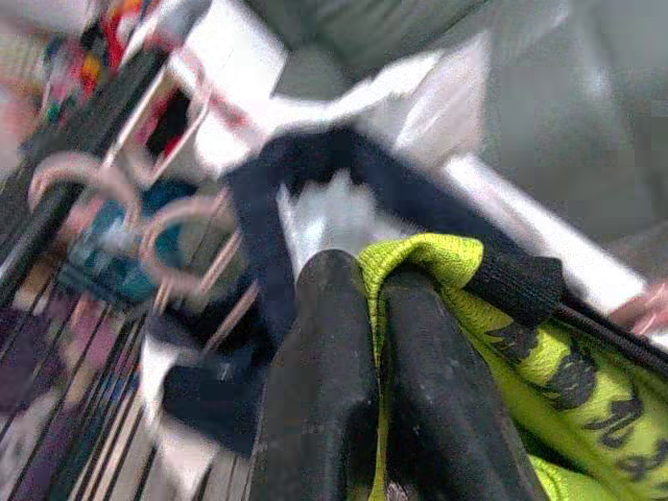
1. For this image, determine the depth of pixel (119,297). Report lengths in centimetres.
107.9
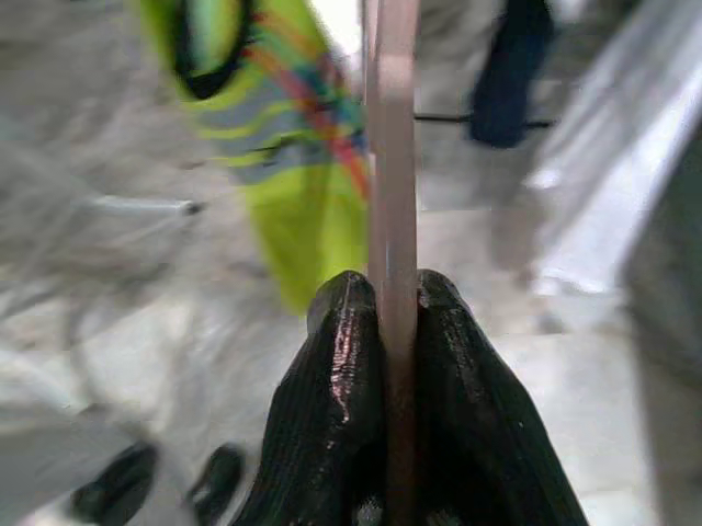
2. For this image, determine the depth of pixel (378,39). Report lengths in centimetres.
8.0
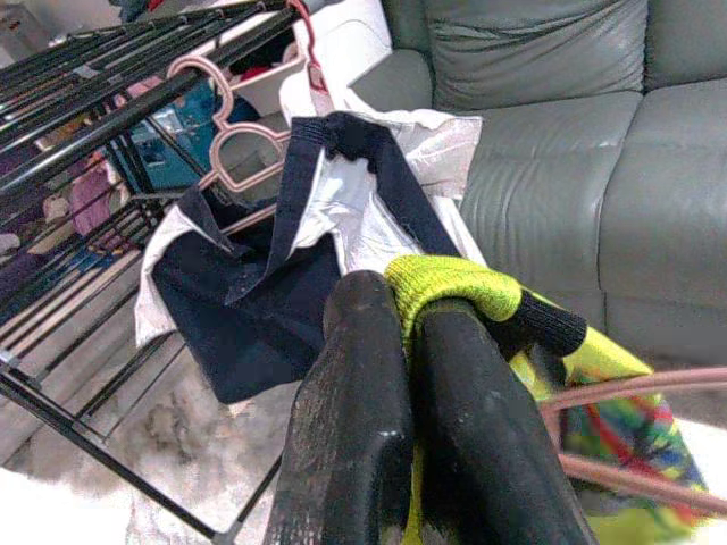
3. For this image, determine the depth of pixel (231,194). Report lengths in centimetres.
51.2
